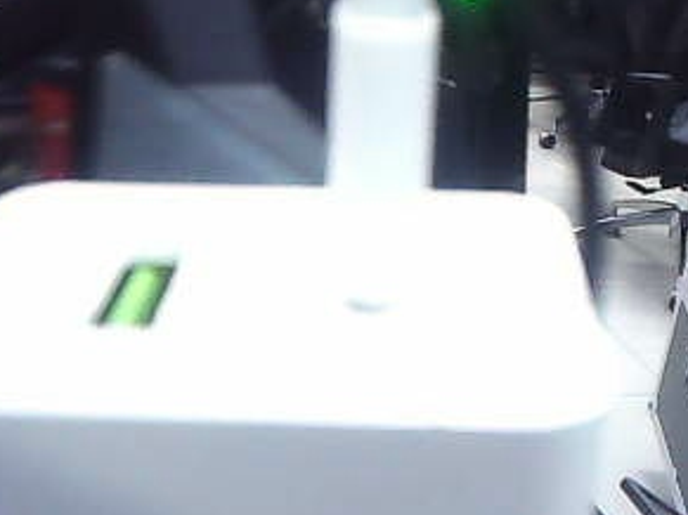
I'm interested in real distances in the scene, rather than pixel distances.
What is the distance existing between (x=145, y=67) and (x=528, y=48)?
28.2 cm

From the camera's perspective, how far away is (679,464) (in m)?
1.833

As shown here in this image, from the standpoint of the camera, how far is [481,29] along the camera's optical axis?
38.1 cm

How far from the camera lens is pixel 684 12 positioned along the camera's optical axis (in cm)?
263.4

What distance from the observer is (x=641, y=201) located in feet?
9.804

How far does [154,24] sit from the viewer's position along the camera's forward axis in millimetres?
122

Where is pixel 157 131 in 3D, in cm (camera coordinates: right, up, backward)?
(-2.0, 1.4, -11.8)

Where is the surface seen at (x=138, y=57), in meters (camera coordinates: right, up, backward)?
(-0.023, 0.022, -0.121)

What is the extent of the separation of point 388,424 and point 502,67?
0.347 metres

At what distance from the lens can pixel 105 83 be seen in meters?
0.121

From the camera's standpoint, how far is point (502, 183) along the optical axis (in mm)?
423

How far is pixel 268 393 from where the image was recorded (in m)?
0.060

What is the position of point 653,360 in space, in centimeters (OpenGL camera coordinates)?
(69.2, -23.0, -236.9)

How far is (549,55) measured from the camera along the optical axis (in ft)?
1.256
